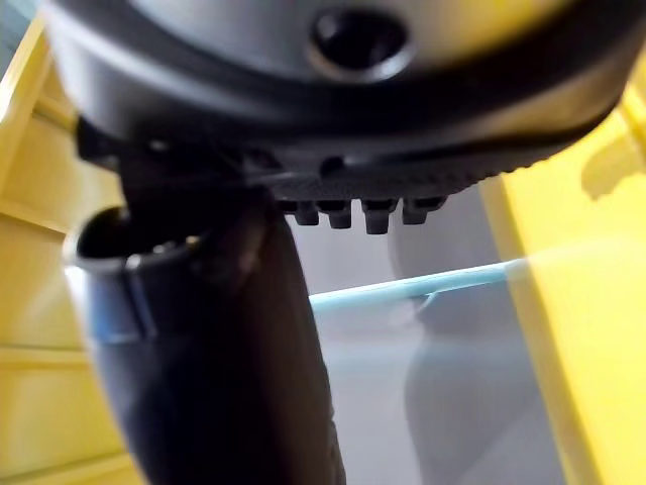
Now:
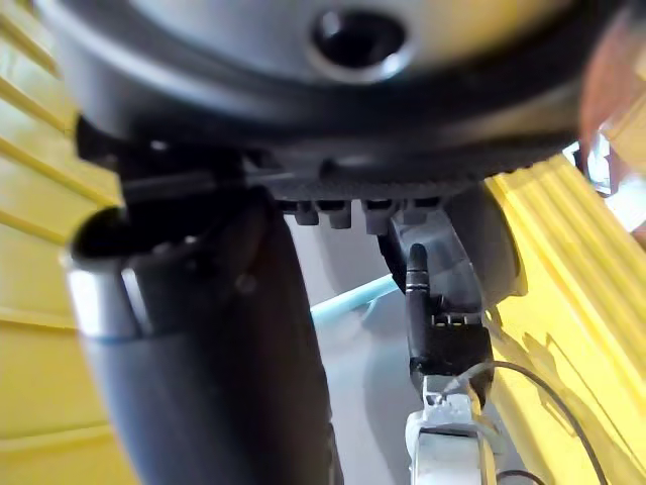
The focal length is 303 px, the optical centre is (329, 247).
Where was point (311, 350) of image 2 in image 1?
on the gripper
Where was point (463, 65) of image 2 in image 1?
on the gripper
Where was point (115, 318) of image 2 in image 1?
moved
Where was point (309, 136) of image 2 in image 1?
on the gripper
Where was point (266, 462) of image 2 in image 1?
on the gripper
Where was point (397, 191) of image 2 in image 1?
on the gripper
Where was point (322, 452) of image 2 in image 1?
on the gripper
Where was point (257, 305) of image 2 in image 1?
on the gripper
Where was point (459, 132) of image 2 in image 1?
on the gripper
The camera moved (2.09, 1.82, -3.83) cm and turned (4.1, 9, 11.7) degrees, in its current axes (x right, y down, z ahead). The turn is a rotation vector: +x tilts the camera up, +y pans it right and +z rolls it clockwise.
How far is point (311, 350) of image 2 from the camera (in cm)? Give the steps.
In image 1: it moves with the camera, so can't triangulate
Depth: about 8.1 cm
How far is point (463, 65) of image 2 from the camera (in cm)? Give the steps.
In image 1: it moves with the camera, so can't triangulate
Depth: about 4.8 cm
